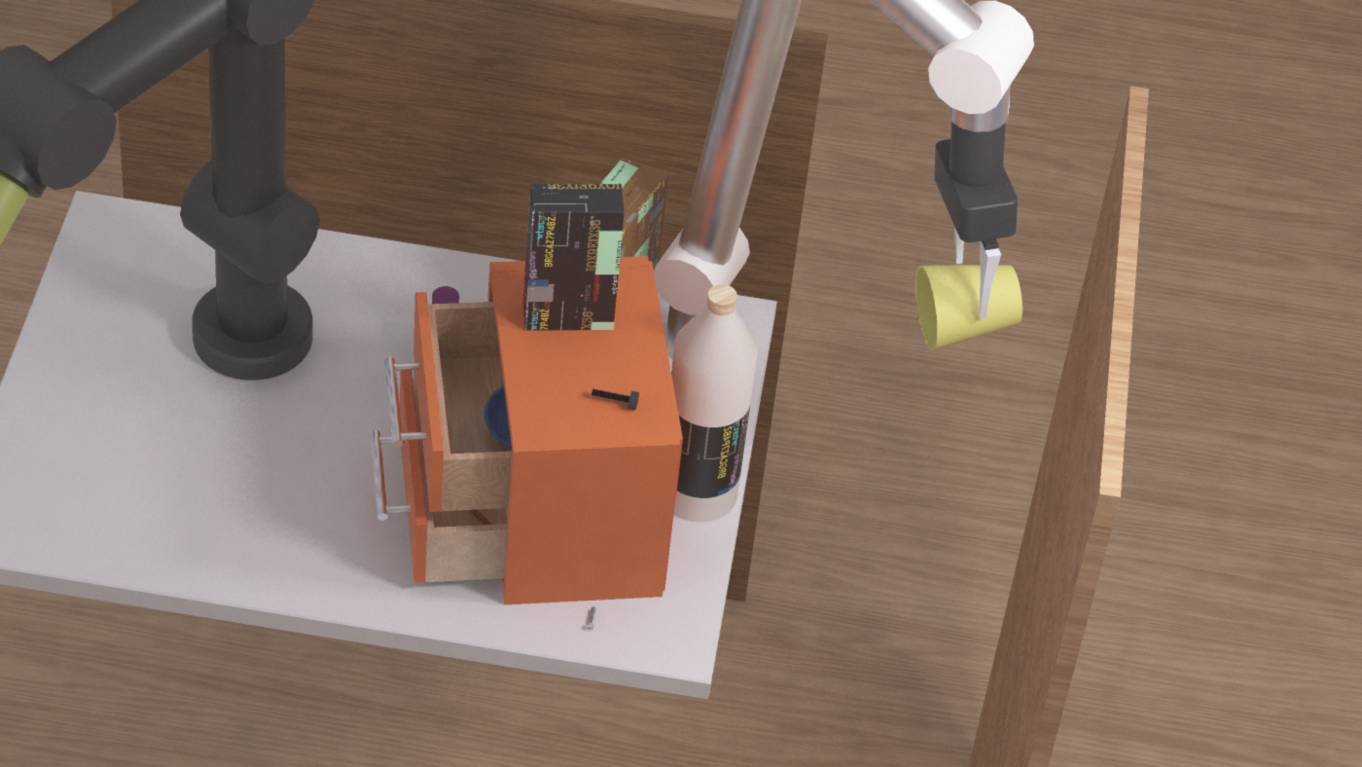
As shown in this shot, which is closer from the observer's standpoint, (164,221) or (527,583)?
(527,583)

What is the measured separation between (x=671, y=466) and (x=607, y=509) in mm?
88

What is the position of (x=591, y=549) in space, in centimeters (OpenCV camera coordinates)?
(-9.4, 17.4, 347.3)

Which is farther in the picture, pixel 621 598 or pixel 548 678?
pixel 548 678

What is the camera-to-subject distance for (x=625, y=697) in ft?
14.698

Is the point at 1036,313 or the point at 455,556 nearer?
the point at 455,556

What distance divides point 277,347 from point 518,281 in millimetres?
346

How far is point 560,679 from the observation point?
4492 millimetres

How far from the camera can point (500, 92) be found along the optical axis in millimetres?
3984

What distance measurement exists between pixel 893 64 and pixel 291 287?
1.856 meters

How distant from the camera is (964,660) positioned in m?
4.569

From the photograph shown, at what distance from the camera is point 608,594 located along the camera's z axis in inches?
139.06

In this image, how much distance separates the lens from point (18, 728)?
14.327ft

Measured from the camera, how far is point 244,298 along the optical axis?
143.80 inches

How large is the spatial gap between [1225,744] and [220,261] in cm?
164.3

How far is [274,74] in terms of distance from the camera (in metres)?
3.431

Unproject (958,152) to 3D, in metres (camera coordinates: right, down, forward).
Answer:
(0.281, -0.233, 3.349)
